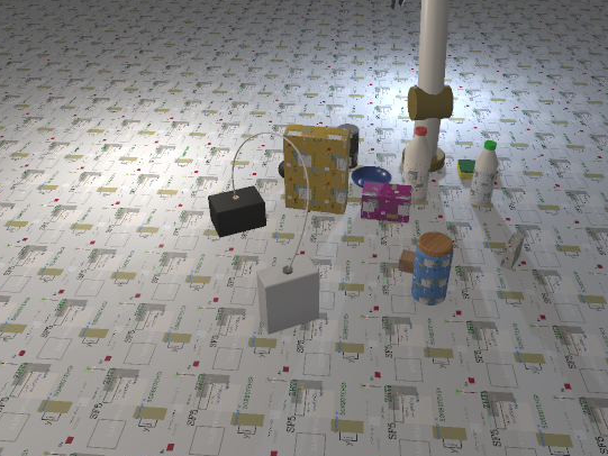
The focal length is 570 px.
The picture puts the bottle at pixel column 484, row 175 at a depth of 4.8 ft.
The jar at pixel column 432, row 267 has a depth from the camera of 3.8 ft.
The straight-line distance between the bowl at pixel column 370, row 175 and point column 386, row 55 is 3.3 ft.
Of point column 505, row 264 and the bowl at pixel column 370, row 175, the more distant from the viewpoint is the bowl at pixel column 370, row 175.
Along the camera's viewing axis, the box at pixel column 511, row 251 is 4.2 ft out.
